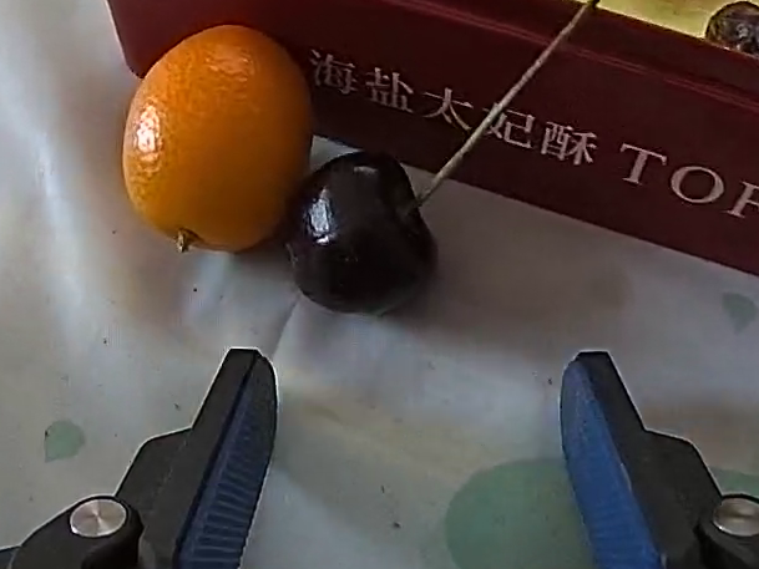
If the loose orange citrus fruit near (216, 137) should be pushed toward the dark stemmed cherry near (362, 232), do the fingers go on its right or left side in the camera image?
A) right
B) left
B
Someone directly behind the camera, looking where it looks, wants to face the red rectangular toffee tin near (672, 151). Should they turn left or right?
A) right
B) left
A
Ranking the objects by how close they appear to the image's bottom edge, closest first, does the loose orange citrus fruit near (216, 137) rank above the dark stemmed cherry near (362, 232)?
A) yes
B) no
B
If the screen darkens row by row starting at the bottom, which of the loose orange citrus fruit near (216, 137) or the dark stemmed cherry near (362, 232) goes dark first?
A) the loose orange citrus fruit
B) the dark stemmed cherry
B
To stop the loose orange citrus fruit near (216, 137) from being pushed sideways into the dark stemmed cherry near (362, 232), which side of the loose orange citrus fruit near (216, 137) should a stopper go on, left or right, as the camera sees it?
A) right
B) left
A
